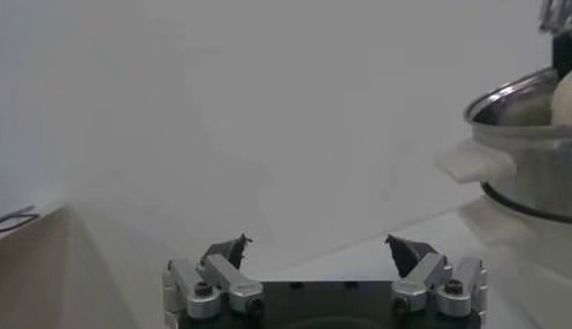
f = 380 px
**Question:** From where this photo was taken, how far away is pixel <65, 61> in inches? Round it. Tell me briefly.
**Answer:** Pixel <65, 61> sits about 24 inches away.

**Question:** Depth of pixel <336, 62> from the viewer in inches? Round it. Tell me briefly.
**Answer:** Around 24 inches.

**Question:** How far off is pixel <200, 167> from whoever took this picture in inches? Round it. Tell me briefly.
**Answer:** The depth is 26 inches.

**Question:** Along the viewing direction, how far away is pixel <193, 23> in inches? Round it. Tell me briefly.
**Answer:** About 24 inches.

